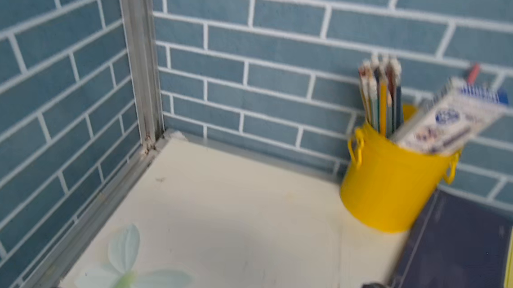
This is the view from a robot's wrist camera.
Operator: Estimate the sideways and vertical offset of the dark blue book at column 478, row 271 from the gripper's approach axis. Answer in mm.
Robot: 275 mm right, then 199 mm down
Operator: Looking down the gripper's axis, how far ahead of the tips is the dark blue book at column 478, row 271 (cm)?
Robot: approx. 14.9 cm
